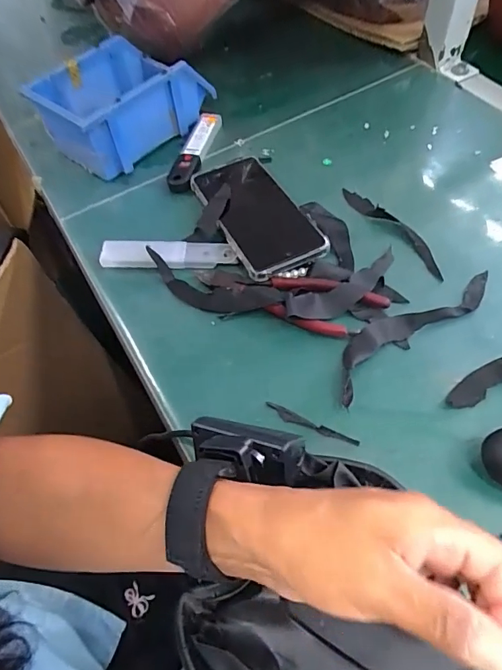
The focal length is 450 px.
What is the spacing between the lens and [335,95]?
0.563 metres

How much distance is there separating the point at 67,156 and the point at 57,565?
442 millimetres

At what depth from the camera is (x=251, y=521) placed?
212 millimetres

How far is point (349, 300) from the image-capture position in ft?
1.289

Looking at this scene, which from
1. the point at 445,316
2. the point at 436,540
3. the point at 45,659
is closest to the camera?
the point at 436,540

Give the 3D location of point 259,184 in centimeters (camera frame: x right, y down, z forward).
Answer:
(1.4, -26.1, 78.2)

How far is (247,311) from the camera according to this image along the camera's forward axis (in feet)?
1.297

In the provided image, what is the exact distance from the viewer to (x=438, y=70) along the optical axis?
22.71 inches

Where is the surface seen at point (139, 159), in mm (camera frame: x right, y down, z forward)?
(-127, -199, 514)

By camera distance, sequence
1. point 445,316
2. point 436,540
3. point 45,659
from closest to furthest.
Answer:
point 436,540 < point 45,659 < point 445,316

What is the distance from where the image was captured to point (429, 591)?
0.602 feet

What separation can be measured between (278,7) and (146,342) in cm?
60.9

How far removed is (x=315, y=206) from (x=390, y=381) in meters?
0.197

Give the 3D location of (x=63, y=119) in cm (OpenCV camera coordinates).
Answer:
(-19.2, -22.1, 46.5)

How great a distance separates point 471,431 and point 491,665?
18.3 cm

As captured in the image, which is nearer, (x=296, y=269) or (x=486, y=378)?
(x=486, y=378)

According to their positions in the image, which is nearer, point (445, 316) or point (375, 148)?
point (445, 316)

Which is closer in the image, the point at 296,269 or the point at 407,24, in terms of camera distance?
the point at 296,269

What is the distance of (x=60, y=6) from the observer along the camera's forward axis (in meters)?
0.803

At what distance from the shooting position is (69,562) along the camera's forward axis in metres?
0.278

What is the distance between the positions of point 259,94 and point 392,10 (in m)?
0.199

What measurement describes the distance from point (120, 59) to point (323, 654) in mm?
609

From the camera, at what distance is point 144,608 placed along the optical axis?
44.9cm
